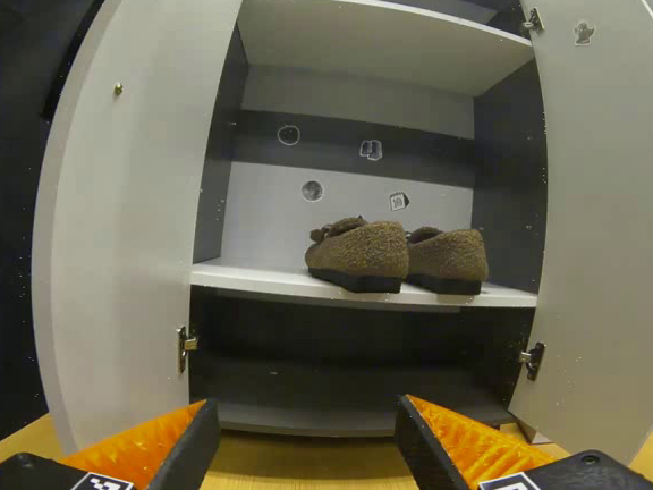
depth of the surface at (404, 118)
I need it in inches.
25.7 in, roughly.
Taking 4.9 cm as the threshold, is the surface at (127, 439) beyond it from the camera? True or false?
True
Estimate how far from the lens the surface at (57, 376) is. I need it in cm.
13.9 cm or so.
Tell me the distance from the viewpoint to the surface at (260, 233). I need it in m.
I'd say 0.652 m.
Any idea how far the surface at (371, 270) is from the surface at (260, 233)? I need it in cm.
34.4 cm or so.
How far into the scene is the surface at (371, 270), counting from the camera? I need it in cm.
About 35.5 cm from the camera.
